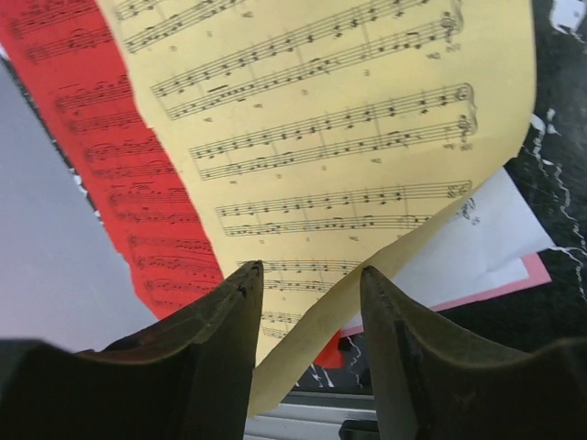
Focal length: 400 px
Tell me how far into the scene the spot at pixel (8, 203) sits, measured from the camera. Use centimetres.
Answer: Roughly 35.8 cm.
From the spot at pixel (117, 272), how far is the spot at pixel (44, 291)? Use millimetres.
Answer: Roughly 69 mm.
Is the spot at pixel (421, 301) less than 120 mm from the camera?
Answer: No.
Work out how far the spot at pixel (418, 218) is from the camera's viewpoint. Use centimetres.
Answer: Roughly 19.5 cm.
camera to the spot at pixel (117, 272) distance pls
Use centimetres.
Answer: Roughly 42.1 cm.
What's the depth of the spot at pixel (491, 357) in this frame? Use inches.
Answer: Roughly 2.4 in.
